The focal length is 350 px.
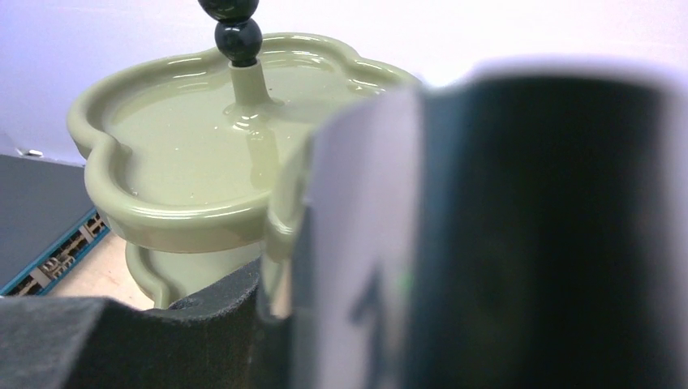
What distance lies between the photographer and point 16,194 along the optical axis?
0.463 metres

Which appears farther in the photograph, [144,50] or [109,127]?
[144,50]

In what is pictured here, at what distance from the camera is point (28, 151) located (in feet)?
2.099

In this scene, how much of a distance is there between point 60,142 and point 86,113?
0.554 m

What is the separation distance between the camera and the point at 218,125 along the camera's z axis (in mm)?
199

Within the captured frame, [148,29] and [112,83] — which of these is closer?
[112,83]

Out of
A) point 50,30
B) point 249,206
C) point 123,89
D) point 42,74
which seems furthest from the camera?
point 42,74

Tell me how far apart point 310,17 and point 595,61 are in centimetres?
28.4

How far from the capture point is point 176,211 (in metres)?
0.139

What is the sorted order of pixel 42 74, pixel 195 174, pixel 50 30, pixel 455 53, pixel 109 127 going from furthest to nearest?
pixel 42 74 > pixel 50 30 > pixel 455 53 > pixel 109 127 > pixel 195 174

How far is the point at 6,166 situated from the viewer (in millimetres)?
509

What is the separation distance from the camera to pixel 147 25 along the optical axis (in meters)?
0.422

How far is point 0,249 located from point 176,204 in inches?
15.83

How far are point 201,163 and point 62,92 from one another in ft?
1.731

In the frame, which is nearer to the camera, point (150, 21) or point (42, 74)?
point (150, 21)

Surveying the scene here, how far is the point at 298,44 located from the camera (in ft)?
0.835

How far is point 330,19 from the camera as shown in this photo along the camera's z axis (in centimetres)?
36.7

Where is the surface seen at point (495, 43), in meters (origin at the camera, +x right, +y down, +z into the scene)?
(0.141, -0.154, 0.342)

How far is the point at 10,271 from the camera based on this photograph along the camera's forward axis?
1.213 feet

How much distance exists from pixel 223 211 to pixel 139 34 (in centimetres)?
41.9

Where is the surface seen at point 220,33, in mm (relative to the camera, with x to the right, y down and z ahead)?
(-63, -80, 168)

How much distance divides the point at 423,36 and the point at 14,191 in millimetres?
558

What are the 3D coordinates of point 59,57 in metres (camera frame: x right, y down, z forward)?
(-0.408, -0.200, 0.488)
